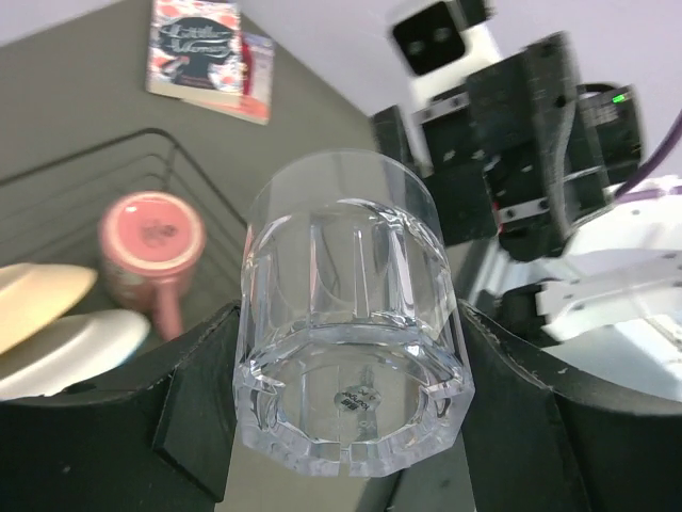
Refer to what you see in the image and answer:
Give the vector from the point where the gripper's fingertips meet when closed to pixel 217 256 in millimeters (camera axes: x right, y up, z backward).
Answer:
(-168, 19, -391)

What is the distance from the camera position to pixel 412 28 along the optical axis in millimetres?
252

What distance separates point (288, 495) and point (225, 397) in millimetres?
405

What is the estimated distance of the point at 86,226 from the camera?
0.482 meters

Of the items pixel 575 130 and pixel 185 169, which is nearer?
pixel 575 130

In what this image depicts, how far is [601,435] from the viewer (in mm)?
53

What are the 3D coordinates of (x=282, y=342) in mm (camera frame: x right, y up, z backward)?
(-16, -22, -107)

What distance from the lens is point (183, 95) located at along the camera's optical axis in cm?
61.2

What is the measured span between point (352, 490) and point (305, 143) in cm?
51.4

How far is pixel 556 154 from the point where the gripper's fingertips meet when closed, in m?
0.129

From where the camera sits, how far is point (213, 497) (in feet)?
0.359

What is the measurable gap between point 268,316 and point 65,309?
25.8cm

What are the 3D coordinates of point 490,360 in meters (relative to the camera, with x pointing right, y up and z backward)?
(0.034, -0.025, -0.099)

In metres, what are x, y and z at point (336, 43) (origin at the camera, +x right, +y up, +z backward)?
(-0.019, 0.390, -0.757)

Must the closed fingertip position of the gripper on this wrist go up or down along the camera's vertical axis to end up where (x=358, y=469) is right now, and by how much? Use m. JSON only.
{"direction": "down", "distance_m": 0.041}

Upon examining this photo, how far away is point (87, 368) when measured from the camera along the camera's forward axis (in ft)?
0.896

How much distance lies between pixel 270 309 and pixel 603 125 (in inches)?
10.92

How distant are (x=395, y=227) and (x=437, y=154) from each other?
0.165 m

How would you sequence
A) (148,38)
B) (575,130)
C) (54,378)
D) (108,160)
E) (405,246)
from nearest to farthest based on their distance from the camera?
(405,246) < (575,130) < (54,378) < (108,160) < (148,38)

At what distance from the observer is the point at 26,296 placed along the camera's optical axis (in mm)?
291

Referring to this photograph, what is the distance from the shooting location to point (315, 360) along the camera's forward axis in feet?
0.364

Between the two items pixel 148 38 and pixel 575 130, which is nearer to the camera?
pixel 575 130

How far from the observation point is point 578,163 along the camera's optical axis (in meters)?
0.223

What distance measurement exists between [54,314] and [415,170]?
0.267 m

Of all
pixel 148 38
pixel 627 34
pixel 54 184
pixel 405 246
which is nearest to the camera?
pixel 405 246

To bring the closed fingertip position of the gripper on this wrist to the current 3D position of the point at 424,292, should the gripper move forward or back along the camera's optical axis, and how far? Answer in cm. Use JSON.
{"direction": "back", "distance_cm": 2.8}

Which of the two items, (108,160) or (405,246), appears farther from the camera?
(108,160)
